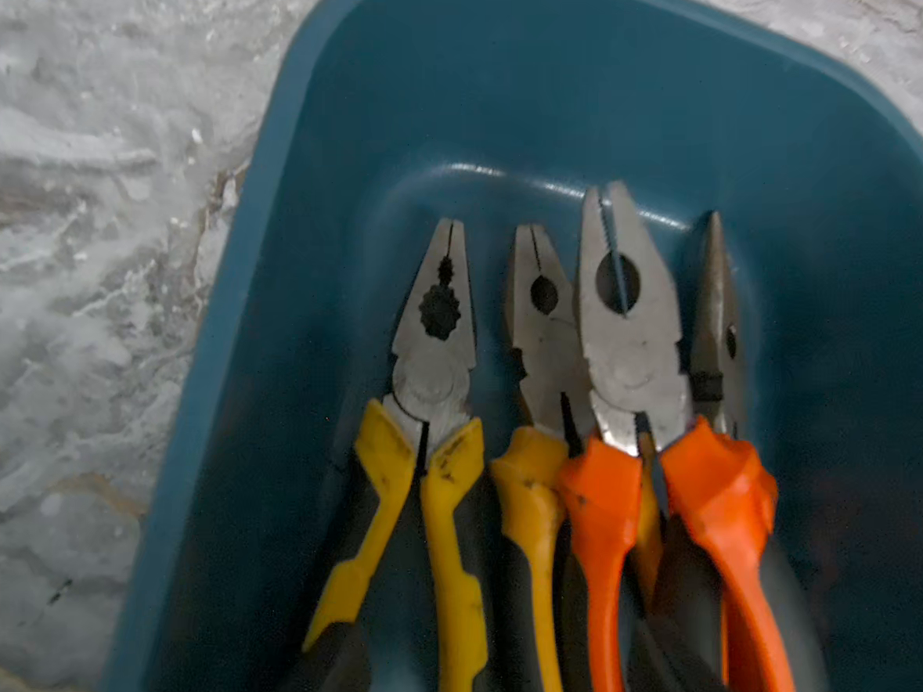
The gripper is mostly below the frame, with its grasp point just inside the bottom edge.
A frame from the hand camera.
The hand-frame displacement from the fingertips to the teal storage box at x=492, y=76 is 0.002 m left, 0.087 m up and 0.095 m forward.
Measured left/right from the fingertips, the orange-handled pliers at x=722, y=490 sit 0.047 m right.
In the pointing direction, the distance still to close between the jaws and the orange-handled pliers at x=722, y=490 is 0.025 m.
